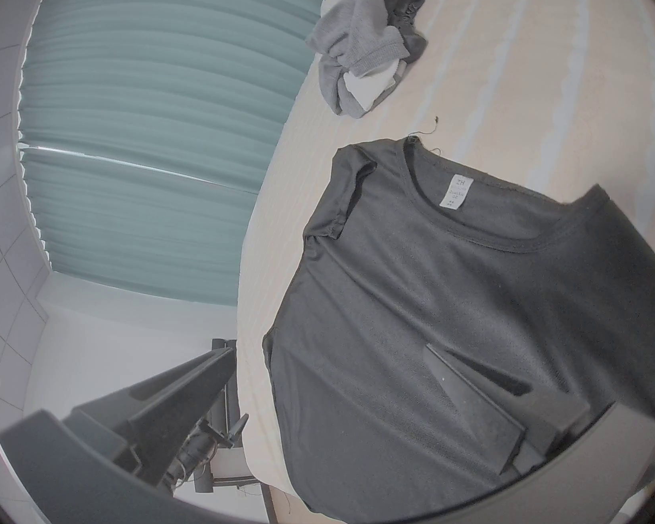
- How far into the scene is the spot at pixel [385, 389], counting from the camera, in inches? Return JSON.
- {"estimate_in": 7.2}
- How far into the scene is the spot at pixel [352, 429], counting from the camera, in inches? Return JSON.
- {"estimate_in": 8.2}
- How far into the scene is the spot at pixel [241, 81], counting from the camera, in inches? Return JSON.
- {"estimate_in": 38.9}
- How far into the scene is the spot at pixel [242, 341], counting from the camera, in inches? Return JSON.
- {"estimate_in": 35.1}
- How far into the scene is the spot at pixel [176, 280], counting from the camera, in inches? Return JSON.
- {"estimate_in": 79.6}
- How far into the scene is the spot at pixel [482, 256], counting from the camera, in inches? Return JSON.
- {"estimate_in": 5.0}
